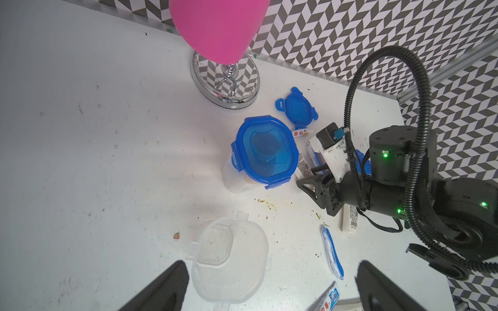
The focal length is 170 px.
[request] How do I reposition the tool tip sideways and up or down so it's aimed at the loose lid seen at 297,107 in cm? Round it.
[reply] Roughly 9 cm right and 1 cm up.
[request] How much farther forward along the gripper's axis is the loose lid seen at 297,107 than the fingertips in cm? Round it.
[reply] 41 cm ahead.
